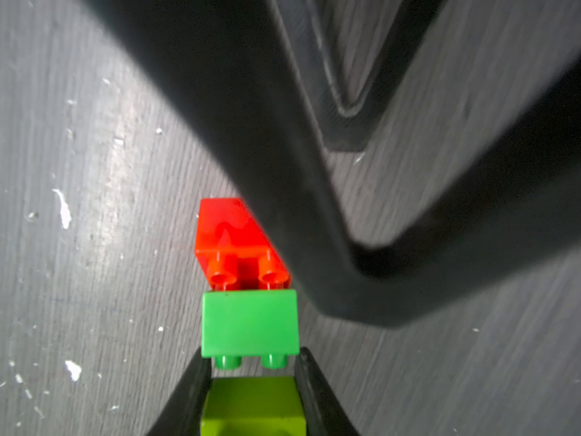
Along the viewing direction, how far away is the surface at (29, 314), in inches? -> 4 inches.
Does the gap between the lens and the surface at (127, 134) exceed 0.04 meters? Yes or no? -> Yes.
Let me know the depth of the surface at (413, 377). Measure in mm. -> 132 millimeters.
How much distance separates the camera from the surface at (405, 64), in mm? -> 101 millimeters.
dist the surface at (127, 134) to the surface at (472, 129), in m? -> 0.14 meters.
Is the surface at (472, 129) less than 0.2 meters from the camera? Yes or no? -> Yes.
